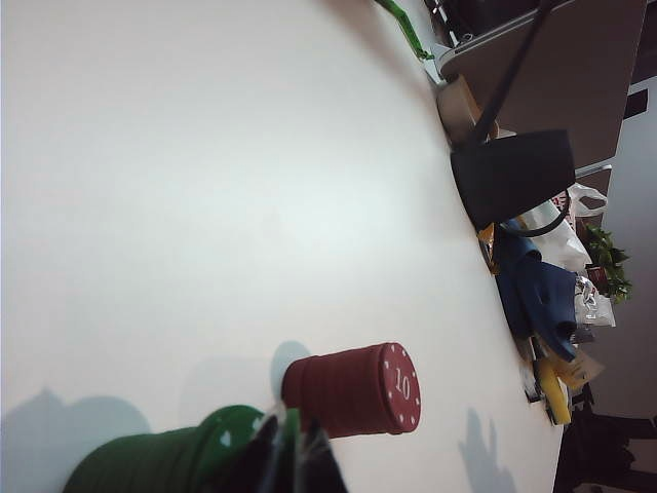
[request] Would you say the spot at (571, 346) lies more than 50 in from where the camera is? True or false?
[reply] False
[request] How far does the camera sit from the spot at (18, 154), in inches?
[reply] 5.7 in
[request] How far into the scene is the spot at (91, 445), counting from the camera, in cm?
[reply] 13.7 cm
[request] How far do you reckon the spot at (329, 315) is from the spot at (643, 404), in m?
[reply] 3.286 m
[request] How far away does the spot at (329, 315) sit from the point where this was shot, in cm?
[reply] 28.0 cm
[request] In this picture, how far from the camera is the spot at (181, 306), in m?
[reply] 0.182 m
